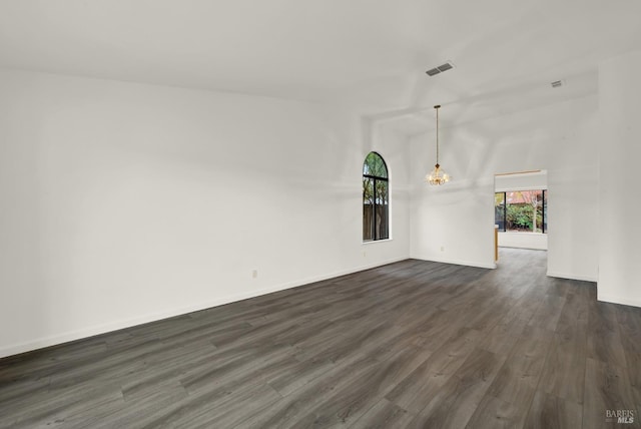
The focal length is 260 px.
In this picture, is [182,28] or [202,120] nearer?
[182,28]

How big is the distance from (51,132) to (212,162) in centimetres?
163

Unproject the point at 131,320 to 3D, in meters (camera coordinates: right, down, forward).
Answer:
(-2.27, 1.27, 3.17)

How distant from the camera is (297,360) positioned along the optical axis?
2.39 meters

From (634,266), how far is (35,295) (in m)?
7.23

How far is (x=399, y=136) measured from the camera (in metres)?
6.95

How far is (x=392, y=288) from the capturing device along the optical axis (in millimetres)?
4531

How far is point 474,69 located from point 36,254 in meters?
5.65

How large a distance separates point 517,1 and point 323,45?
184 cm

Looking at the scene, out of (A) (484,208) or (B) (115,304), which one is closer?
(B) (115,304)

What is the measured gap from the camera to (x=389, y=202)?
6828 millimetres

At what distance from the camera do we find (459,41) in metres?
2.96

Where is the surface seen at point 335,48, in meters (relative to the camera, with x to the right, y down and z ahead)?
(0.16, -1.87, 2.98)

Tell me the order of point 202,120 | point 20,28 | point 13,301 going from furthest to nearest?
point 202,120 → point 13,301 → point 20,28

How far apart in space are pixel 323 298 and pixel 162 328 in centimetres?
211

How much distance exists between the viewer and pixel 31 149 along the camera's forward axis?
2.70 metres

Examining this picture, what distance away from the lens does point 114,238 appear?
3.09 m

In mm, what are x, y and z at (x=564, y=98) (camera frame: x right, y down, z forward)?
(4529, -2148, 4898)

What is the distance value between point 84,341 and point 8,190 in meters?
1.70

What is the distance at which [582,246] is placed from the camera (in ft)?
16.1

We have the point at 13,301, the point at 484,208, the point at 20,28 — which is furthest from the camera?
the point at 484,208

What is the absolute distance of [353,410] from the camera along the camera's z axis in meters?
1.77
